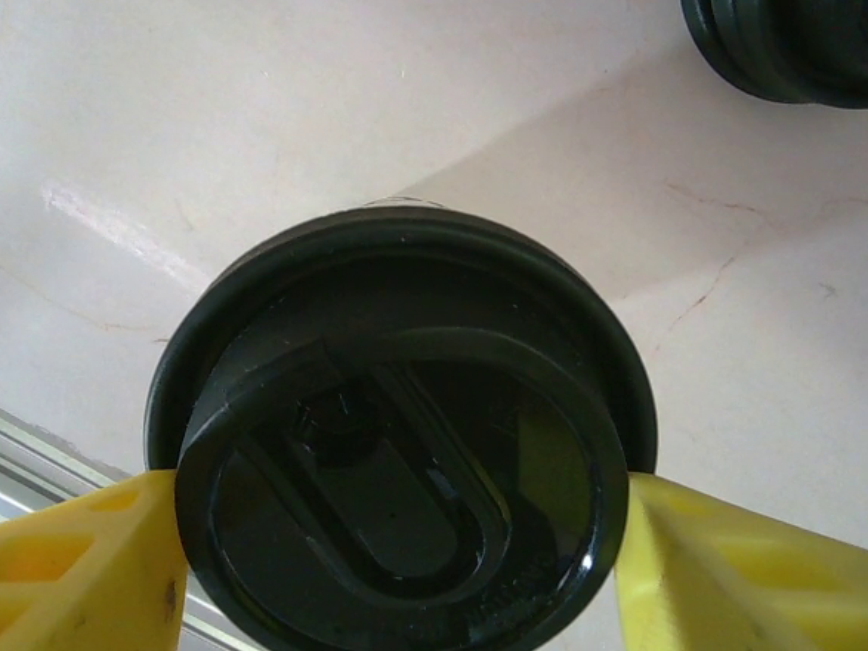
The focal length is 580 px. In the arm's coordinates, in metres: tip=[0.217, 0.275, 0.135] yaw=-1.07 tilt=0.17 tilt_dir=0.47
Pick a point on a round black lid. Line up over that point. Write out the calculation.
Round black lid: pixel (398, 446)
Spot straight below the gripper: (403, 506)
Offset right in the image ≈ 0.000 m
Offset up in the image ≈ 0.012 m
Image right, in the arm's axes = (cos(yaw), sin(yaw)) = (cos(-1.07), sin(-1.07)) = (0.480, -0.877)
Image up, in the arm's axes = (-sin(yaw), cos(yaw)) = (0.877, 0.480)
Move = offset right × image right + offset up × image up = 0.000 × (0.480, -0.877) + 0.012 × (0.877, 0.480) = (0.011, 0.006) m
New position = tip + move = (0.217, 0.275) + (0.011, 0.006) = (0.228, 0.281) m
Distance to move = √(0.011² + 0.006²) = 0.013 m
Lined up before moving (within 0.02 m)? 0.013 < 0.02, so yes
